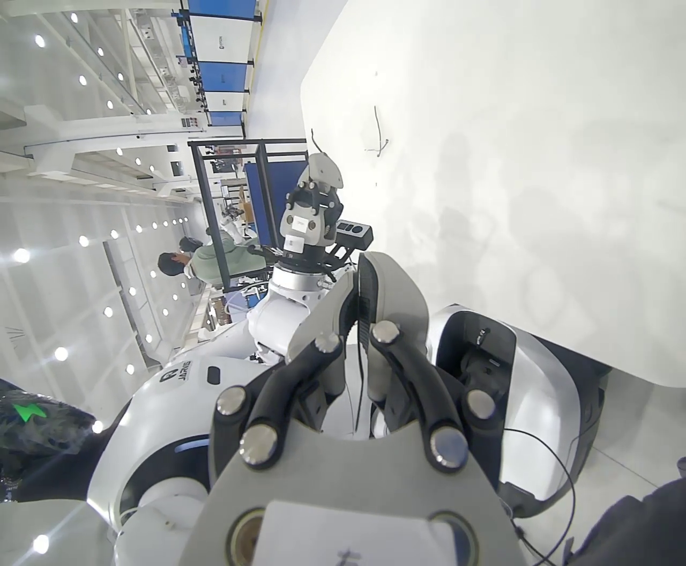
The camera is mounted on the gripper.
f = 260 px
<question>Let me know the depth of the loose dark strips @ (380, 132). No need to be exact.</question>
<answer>507 mm</answer>
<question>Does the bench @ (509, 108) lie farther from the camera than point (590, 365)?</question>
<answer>No</answer>
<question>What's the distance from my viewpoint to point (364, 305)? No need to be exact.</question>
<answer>116 mm</answer>
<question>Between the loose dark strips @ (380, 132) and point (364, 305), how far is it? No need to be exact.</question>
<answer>490 mm</answer>
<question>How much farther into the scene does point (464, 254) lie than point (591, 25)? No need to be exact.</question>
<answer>184 mm</answer>
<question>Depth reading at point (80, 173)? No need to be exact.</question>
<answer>3992 mm</answer>
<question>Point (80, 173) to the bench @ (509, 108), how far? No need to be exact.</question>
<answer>6220 mm</answer>
